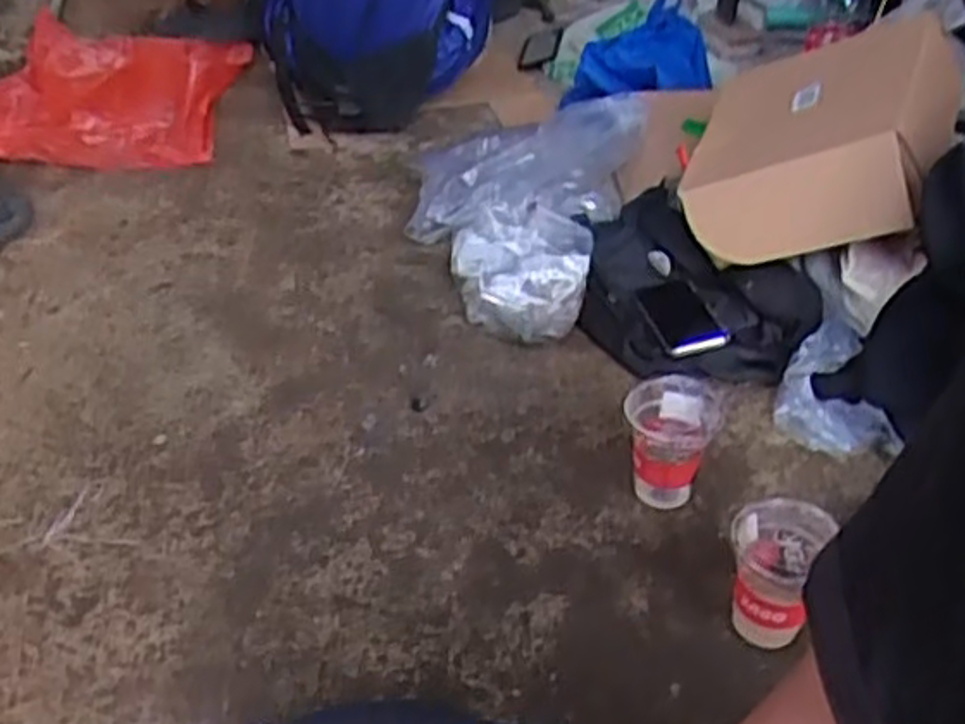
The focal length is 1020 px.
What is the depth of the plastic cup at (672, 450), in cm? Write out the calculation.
Edges: (671, 374), (671, 510)
Actual size ≈ 13.5 cm
Apparent size = 510 − 374 = 136 px
Depth = focal length × actual size / apparent size = 1020 × 13.5 / 136 = 101.2 cm
